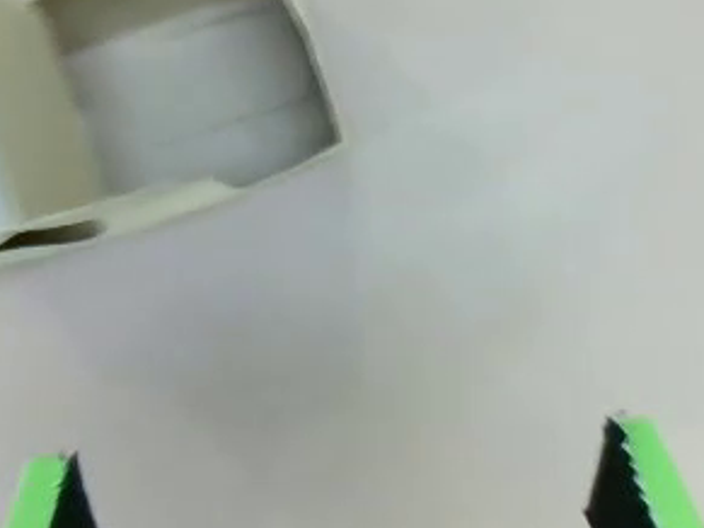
**How far from the camera would you say the carrier at 172,112 is in inches? Roughly is fine.**
roughly 15 inches

**In this picture, how far from the camera is the point at 235,202 in inches? Roughly is fine.**
roughly 15 inches

**Please report the distance between the lens and the point at 61,480. In inches, please. Roughly is fine.**
roughly 5 inches

**how far away is the point at 76,330 from the camera in this shot
In inches, please. Roughly is fine.**
roughly 16 inches

